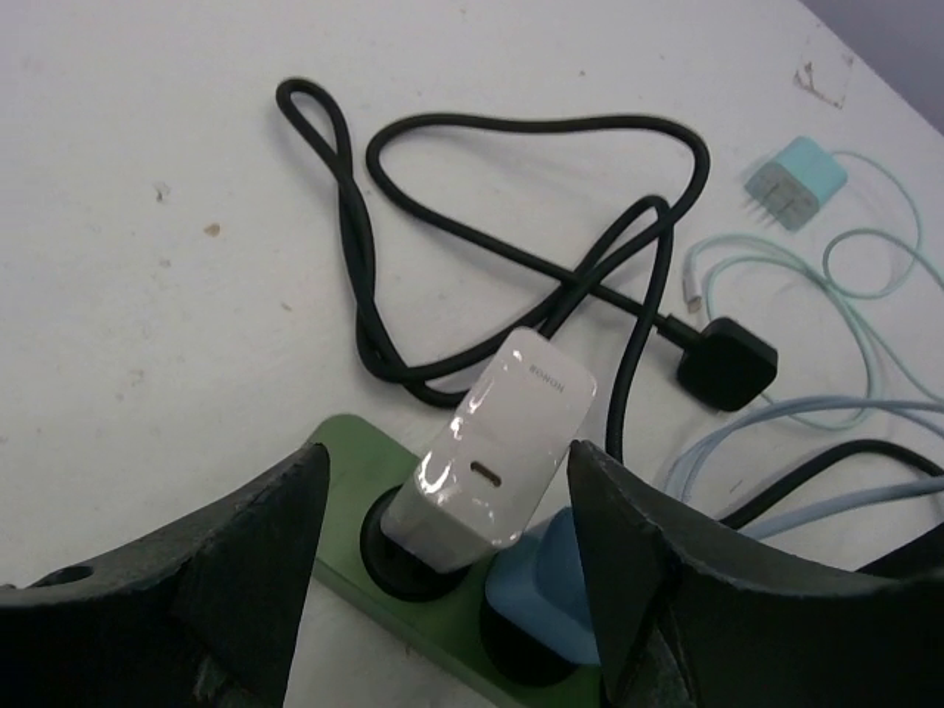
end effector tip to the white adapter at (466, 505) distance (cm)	1.7
